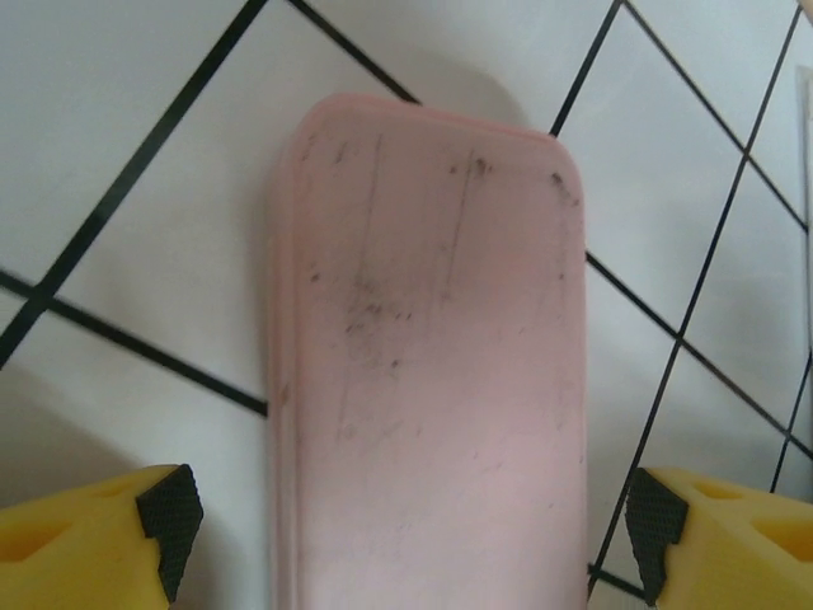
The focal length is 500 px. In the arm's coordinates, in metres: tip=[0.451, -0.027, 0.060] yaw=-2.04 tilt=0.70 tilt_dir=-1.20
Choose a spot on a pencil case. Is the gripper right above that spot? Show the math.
Pencil case: at (427, 369)
Going straight down, the gripper lands at: (363, 463)
Gap right in the image ≈ 0.016 m
Gap up in the image ≈ 0.021 m
Image right, in the arm's axes = (cos(yaw), sin(yaw)) = (cos(-2.04), sin(-2.04)) = (-0.452, -0.892)
Image up, in the arm's axes = (-sin(yaw), cos(yaw)) = (0.892, -0.452)
Move = gap right · image right + gap up · image up = 0.016 · (-0.452, -0.892) + 0.021 · (0.892, -0.452) = (0.012, -0.024) m
Target = tip + move = (0.451, -0.027) + (0.012, -0.024) = (0.463, -0.051) m
Distance to move = √(0.012² + (-0.024)²) = 0.027 m
Lined up (within 0.02 m)? 0.027 ≥ 0.02, so no
